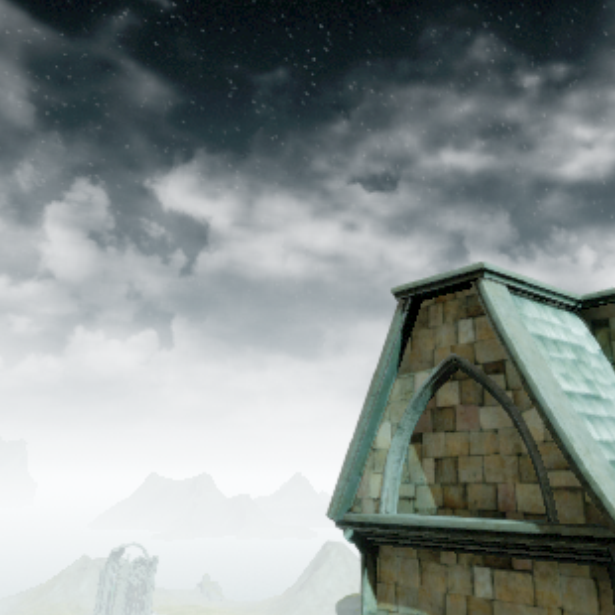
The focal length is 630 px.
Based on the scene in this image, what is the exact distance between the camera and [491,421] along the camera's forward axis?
11.9 meters

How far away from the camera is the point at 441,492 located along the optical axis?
41.4 ft

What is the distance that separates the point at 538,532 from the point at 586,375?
3.28 metres

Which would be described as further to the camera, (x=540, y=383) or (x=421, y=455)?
(x=421, y=455)

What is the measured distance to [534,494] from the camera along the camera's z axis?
1101 cm

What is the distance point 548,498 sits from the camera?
34.1 feet

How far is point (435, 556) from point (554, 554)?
2680mm

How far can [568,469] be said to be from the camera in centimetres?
1025

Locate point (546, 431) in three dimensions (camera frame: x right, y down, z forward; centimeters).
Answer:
(404, 210, 1065)

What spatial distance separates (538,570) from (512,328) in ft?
12.8

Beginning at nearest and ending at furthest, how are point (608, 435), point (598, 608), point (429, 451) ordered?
point (598, 608) < point (608, 435) < point (429, 451)

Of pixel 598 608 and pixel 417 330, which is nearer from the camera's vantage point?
pixel 598 608

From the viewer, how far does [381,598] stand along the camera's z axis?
13503 mm

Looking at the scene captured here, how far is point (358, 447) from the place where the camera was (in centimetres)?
1377

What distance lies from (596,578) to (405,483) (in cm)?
418

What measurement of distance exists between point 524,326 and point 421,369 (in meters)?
2.45

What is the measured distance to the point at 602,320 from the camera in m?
13.4

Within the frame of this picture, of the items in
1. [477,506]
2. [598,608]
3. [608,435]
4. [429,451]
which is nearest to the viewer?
[598,608]

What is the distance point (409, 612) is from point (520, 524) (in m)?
3.45

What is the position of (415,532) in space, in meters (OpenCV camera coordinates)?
(2.12, 4.20, 12.52)

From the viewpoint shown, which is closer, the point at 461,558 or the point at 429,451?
the point at 461,558

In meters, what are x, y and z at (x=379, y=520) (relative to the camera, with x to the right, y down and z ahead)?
(1.54, 4.19, 13.23)

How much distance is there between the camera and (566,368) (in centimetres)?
1181
